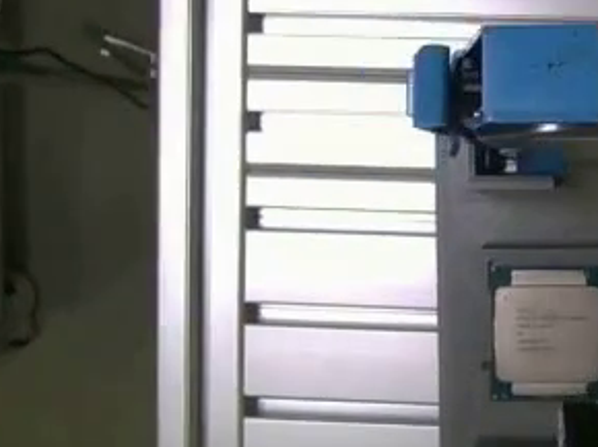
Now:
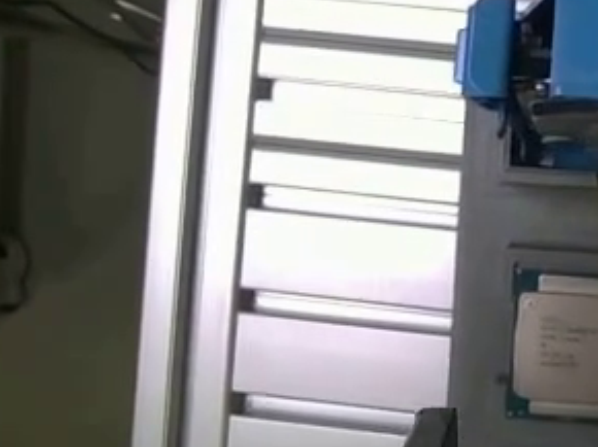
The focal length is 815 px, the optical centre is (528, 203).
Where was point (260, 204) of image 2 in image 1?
[258, 226]
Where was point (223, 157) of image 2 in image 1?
[221, 186]
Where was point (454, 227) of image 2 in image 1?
[434, 233]
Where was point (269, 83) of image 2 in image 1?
[257, 115]
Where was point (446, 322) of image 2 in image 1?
[433, 319]
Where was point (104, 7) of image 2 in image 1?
[94, 44]
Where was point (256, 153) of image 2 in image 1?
[251, 180]
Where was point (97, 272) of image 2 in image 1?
[105, 302]
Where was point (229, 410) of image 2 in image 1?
[243, 414]
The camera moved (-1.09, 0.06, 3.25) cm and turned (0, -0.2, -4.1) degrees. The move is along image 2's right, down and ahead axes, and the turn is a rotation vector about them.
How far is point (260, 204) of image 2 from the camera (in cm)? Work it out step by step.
Match in image 1: (258, 226)
Lens distortion: small
Corrected for the turn = (258, 226) rotated by (0, 0.2, 4.1) degrees = (260, 207)
Parallax in y = 207 - 204 = 3 px, too small to triangulate
Depth by eye: about 30.4 cm
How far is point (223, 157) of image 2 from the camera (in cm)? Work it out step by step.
Match in image 1: (221, 186)
Lens distortion: small
Corrected for the turn = (221, 186) rotated by (0, 0.2, 4.1) degrees = (226, 164)
Parallax in y = 164 - 157 = 7 px, too small to triangulate
Depth by eye: about 30.1 cm
